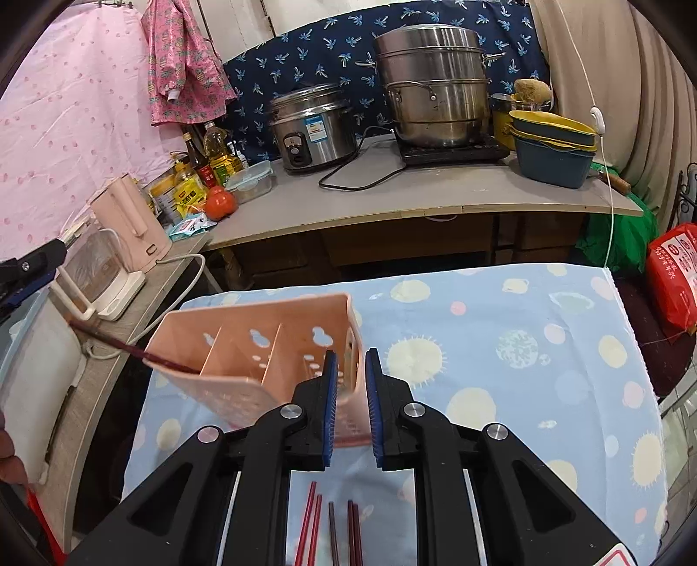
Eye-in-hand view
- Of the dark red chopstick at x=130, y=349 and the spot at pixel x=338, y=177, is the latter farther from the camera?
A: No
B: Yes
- B
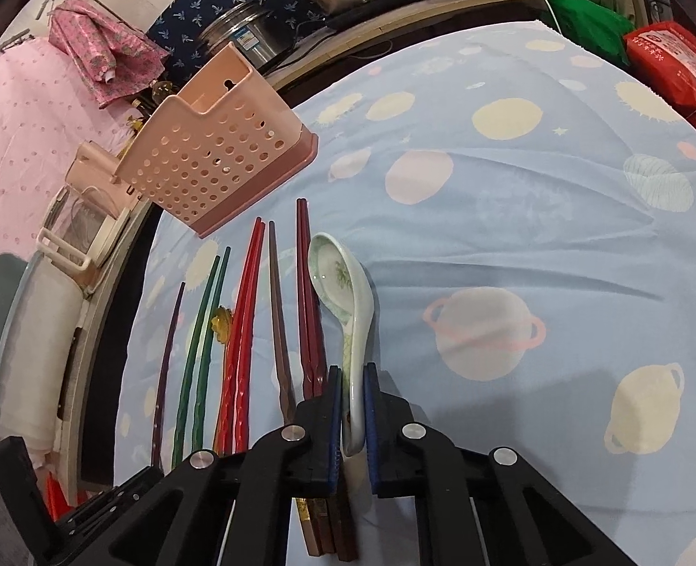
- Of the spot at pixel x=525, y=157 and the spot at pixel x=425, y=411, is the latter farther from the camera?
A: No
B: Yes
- A
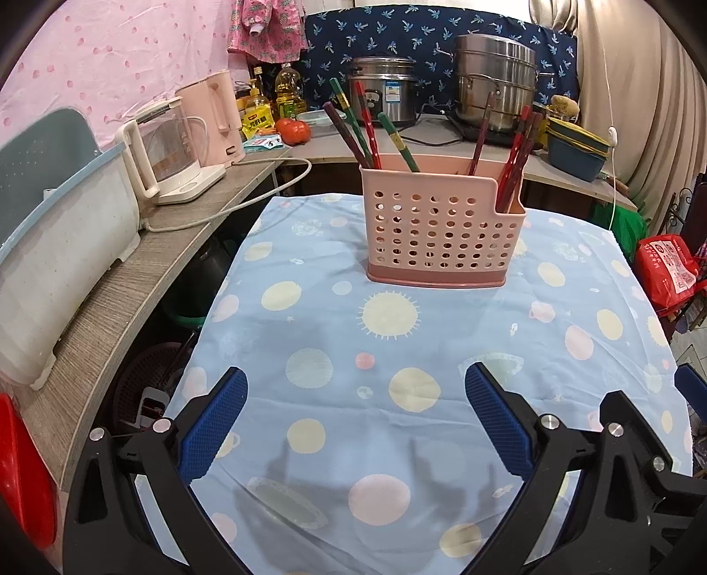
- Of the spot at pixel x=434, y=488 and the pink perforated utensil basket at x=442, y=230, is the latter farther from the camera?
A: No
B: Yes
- B
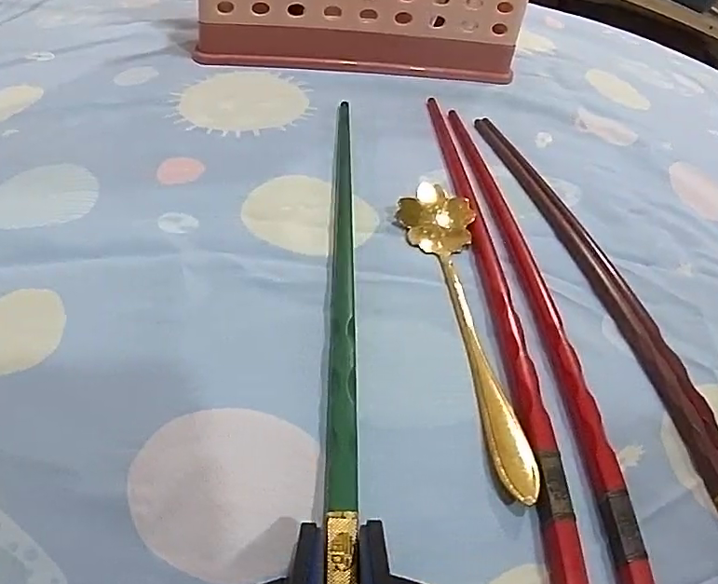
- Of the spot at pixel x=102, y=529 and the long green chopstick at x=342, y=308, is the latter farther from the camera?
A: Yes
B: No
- A
